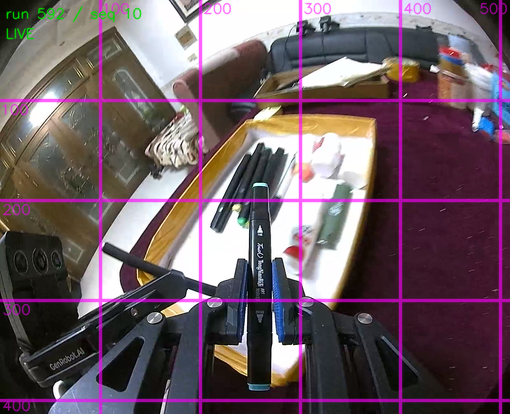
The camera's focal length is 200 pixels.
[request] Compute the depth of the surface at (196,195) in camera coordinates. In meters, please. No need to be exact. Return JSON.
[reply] {"answer_m": 0.28}
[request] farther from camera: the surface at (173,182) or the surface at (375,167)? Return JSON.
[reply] {"answer": "surface at (173,182)"}
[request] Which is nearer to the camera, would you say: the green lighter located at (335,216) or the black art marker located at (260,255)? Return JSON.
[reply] {"answer": "black art marker"}
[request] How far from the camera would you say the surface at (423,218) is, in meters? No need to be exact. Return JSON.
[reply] {"answer_m": 0.15}
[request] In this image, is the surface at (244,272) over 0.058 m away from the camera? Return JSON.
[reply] {"answer": true}
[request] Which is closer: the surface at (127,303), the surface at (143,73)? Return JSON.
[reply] {"answer": "surface at (127,303)"}
